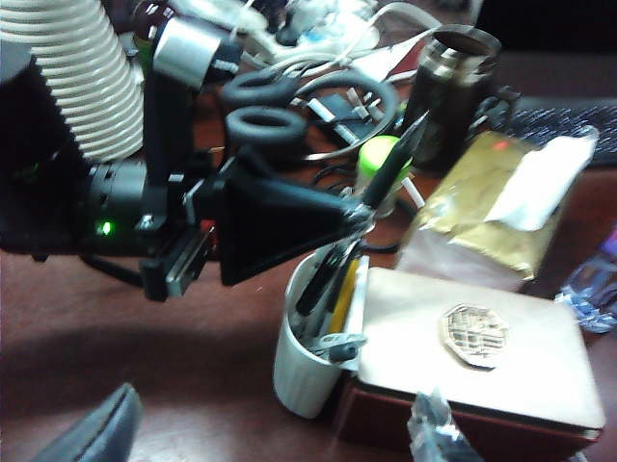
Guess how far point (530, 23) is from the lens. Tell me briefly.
The range from the camera to point (530, 23) is 49.7 cm.
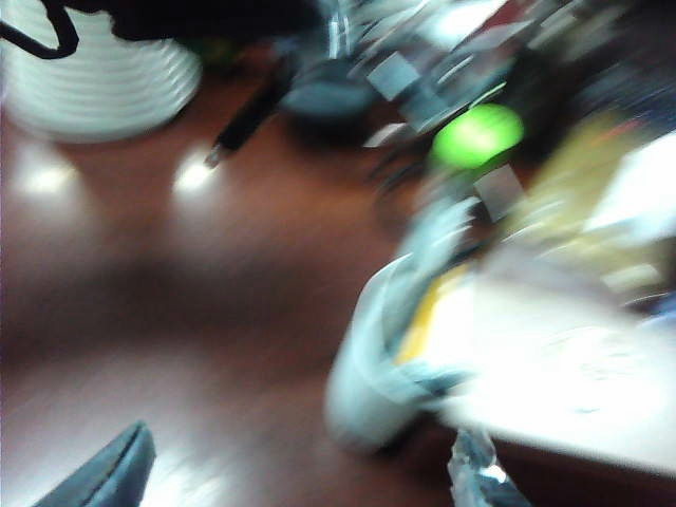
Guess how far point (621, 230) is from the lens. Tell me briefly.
The range from the camera to point (621, 230) is 33.4 cm.
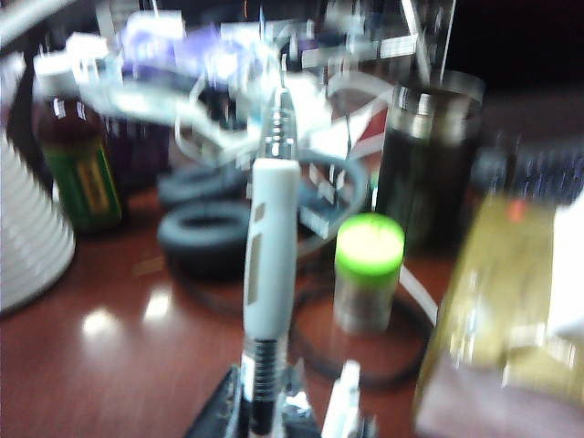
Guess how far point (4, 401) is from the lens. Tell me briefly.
The range from the camera to point (4, 401) is 29.4 cm.
